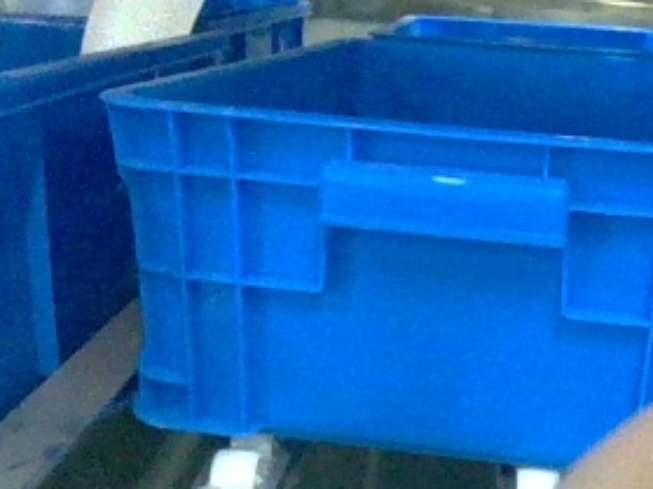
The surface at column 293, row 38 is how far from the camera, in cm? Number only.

101.7

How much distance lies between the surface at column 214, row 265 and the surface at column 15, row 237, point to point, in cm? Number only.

9.5

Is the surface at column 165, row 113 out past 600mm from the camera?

Nope

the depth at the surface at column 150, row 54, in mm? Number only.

622

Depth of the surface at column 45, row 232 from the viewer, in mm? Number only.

492

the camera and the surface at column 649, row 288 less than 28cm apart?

Nope

